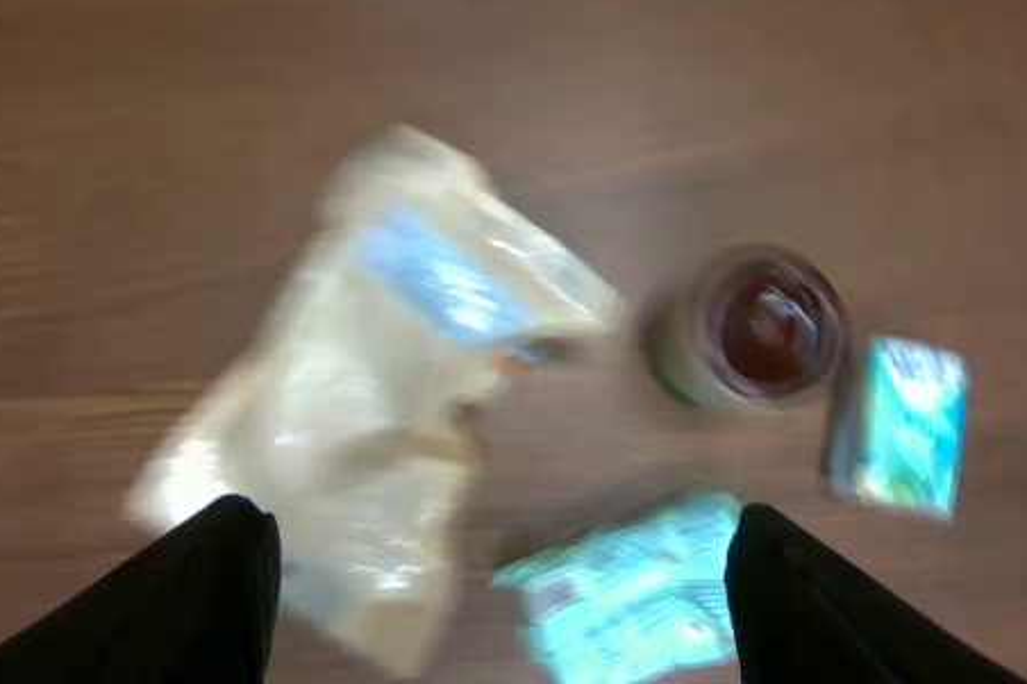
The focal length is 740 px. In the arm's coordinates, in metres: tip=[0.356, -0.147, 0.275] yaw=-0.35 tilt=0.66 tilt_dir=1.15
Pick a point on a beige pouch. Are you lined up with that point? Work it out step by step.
Beige pouch: at (435, 289)
Where the gripper would land if it went straight down: (463, 457)
Offset right in the picture ≈ -0.014 m
Offset up in the picture ≈ 0.071 m
Picture right, in the arm's axes = (cos(yaw), sin(yaw)) = (cos(-0.35), sin(-0.35)) = (0.939, -0.343)
Picture up, in the arm's axes = (-sin(yaw), cos(yaw)) = (0.343, 0.939)
Move = offset right · picture right + offset up · picture up = -0.014 · (0.939, -0.343) + 0.071 · (0.343, 0.939) = (0.011, 0.071) m
Target = tip + move = (0.356, -0.147) + (0.011, 0.071) = (0.367, -0.076) m
Length of the move = √(0.011² + 0.071²) = 0.072 m
Lined up (within 0.02 m)? 0.072 ≥ 0.02, so no
